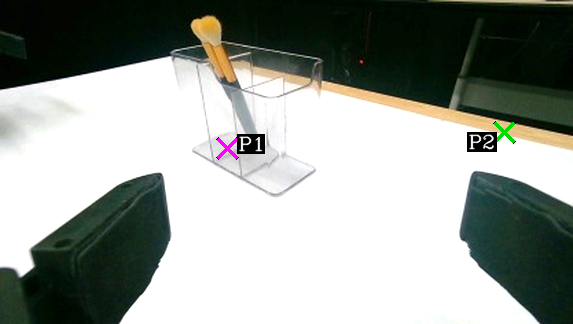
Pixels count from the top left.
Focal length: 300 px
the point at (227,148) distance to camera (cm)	26.5
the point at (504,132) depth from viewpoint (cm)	38.4
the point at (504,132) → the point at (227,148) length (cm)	35.7
